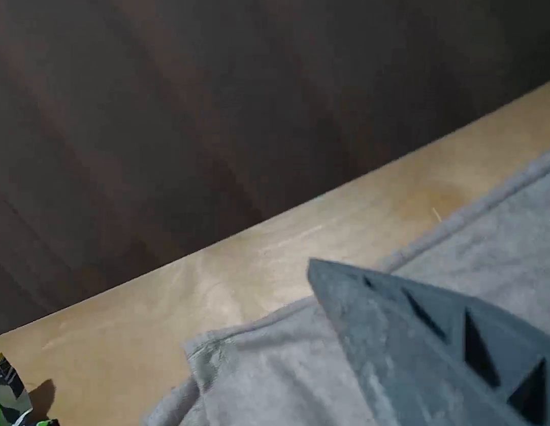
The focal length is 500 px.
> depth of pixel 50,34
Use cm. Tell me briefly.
Pixel 50,34 lies at roughly 81.7 cm from the camera.
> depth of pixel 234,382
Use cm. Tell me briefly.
Pixel 234,382 lies at roughly 31.7 cm from the camera.
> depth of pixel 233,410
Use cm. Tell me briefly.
Pixel 233,410 lies at roughly 30.3 cm from the camera.
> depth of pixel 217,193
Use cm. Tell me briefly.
Pixel 217,193 lies at roughly 106.1 cm from the camera.
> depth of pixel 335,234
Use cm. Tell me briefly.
Pixel 335,234 lies at roughly 39.4 cm from the camera.
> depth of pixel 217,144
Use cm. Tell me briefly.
Pixel 217,144 lies at roughly 98.7 cm from the camera.
